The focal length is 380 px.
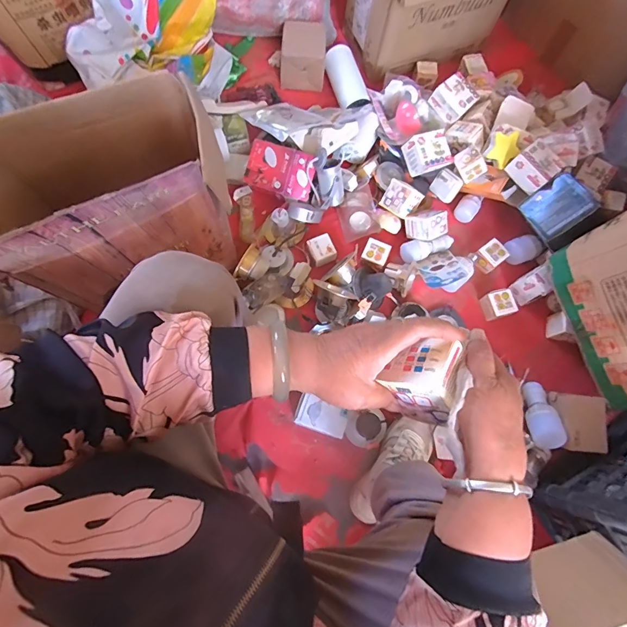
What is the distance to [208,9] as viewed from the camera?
95.8 cm

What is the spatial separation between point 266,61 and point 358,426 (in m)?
0.982

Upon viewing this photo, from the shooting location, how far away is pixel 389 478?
631mm

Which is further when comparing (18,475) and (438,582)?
(438,582)

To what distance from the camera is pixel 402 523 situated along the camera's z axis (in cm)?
42.7

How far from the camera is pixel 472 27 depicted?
1.010 meters

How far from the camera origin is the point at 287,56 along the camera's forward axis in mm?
971

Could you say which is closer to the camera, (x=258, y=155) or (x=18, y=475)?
(x=18, y=475)

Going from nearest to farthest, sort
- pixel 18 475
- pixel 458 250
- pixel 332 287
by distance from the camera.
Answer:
1. pixel 18 475
2. pixel 332 287
3. pixel 458 250

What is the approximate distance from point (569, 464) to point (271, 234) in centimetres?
80.0

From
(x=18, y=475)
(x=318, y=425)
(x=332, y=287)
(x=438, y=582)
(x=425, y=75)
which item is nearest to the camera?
(x=18, y=475)

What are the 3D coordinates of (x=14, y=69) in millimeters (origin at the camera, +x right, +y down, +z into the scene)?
(-770, -629, 993)

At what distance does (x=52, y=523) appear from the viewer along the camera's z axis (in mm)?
203

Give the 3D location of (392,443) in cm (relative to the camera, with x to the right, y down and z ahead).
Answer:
(15.5, 25.4, 75.4)

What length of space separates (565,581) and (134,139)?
0.985 metres

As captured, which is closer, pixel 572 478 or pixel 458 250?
pixel 572 478

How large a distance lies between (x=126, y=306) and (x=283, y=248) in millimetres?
547

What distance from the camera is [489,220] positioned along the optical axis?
3.068 feet

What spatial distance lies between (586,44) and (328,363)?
50.53 inches

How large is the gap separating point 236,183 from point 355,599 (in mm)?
833

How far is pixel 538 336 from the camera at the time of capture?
890 mm

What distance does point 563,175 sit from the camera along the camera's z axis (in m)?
0.817

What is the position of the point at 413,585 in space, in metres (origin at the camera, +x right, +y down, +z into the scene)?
(0.076, 0.208, 0.294)
